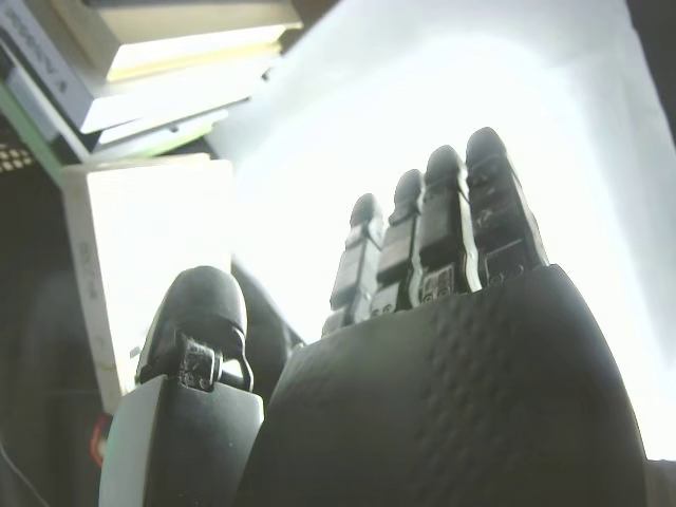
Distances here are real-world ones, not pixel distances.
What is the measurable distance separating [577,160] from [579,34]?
11.4 cm

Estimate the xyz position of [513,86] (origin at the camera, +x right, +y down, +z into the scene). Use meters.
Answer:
(0.149, -0.180, 0.339)

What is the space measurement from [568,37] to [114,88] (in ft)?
1.159

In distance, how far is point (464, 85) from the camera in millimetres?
357

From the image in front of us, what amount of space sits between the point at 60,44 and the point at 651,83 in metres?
0.433

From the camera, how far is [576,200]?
0.379 metres

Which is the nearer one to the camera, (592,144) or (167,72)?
(167,72)

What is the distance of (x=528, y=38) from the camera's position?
31.1cm

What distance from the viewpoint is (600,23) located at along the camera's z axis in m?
0.286

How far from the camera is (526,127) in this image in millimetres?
356

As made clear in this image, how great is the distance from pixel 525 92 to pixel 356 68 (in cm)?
18.3

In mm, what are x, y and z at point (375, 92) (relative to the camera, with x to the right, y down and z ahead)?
(16, -204, 401)

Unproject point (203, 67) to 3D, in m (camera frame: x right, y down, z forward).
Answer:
(-0.110, -0.141, 0.241)

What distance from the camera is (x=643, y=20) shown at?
27.4 centimetres

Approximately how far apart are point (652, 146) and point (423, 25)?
0.814 ft

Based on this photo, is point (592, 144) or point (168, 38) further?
point (592, 144)

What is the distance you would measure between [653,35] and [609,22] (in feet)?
0.118

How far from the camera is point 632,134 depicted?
32.4 cm

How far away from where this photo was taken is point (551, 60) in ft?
1.030

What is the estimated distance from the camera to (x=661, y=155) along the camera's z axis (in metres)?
0.325
